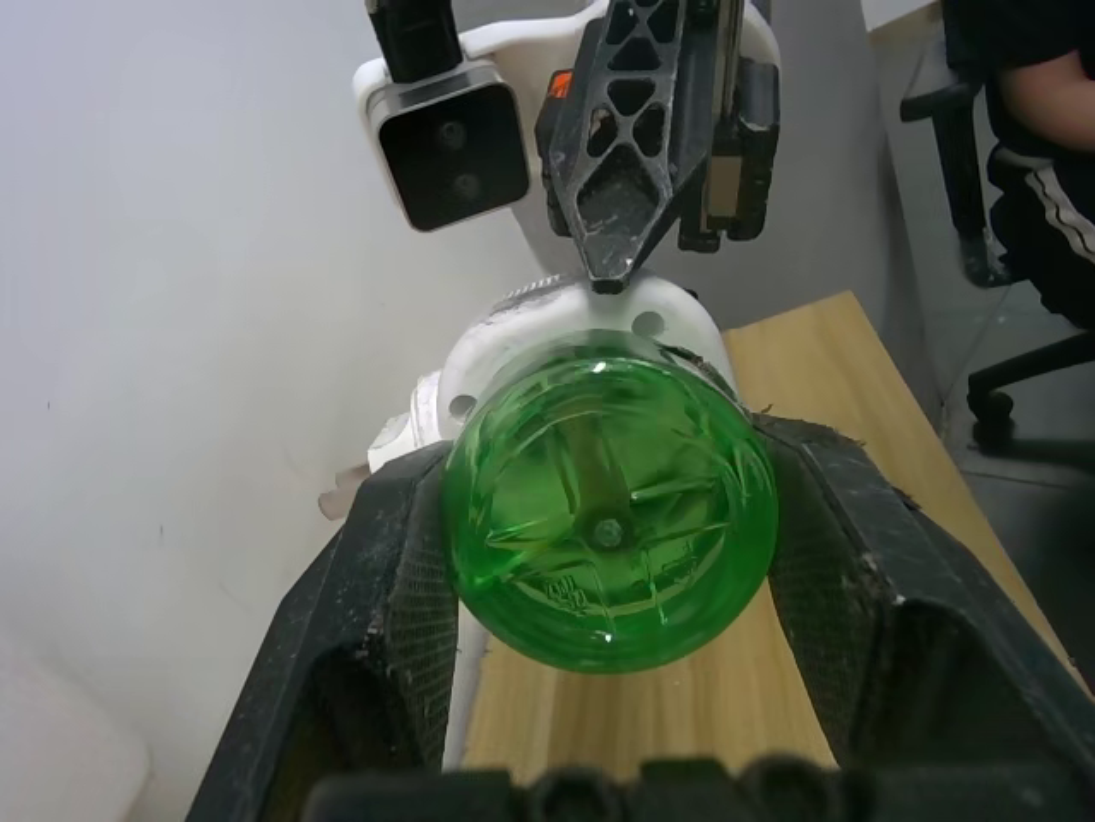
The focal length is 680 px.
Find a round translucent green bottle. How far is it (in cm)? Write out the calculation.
Pixel: (609, 492)
Edges: (527, 655), (691, 366)
Size in the image = sqrt((691 - 527)^2 + (655 - 366)^2) = 332 px
True size: about 4.6 cm
Distance = focal length * true size / size in the image = 680 * 4.6 / 332 = 9.4 cm
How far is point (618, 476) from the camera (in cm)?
9.3
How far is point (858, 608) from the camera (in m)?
0.065
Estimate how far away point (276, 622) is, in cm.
6.6
